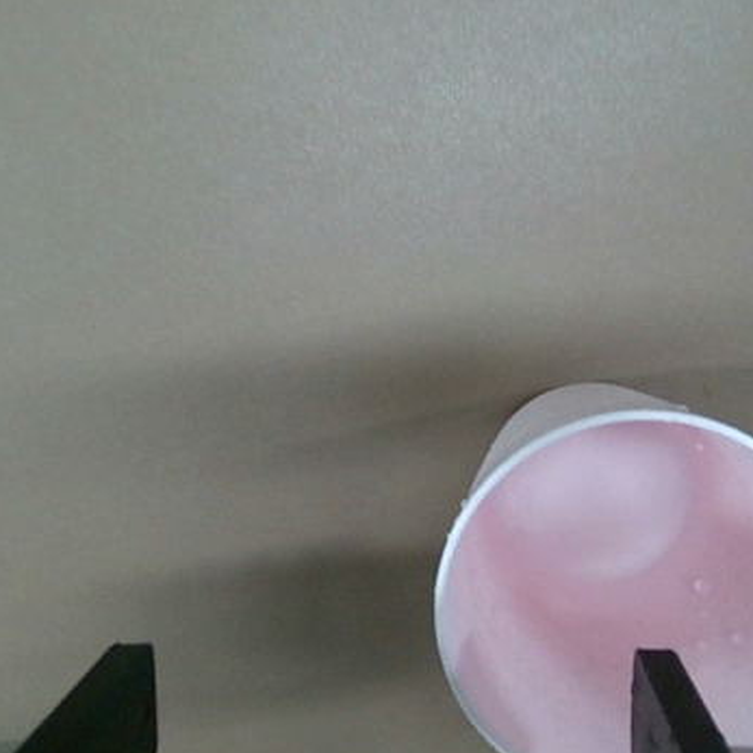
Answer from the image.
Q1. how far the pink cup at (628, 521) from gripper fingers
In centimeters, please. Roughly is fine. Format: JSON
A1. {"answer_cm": 9}

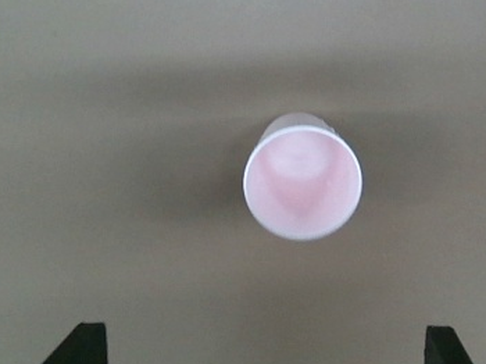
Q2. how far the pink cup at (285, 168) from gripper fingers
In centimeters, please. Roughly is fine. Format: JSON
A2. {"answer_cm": 25}

